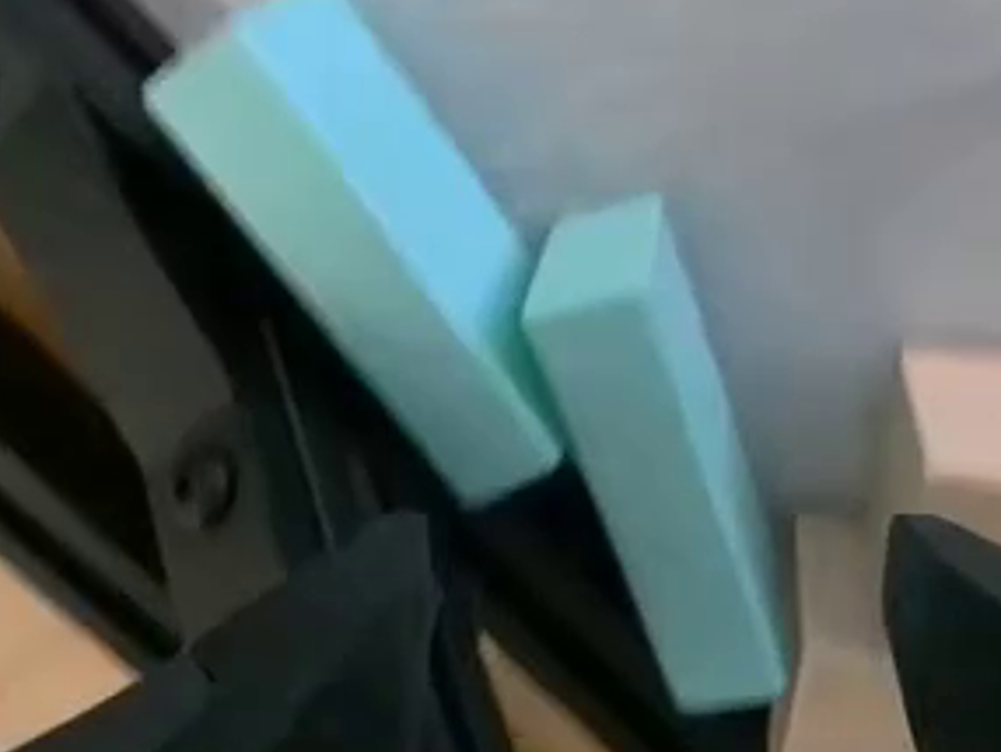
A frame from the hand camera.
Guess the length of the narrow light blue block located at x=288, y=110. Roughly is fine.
6 cm
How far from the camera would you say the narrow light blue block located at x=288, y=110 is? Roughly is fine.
12 cm
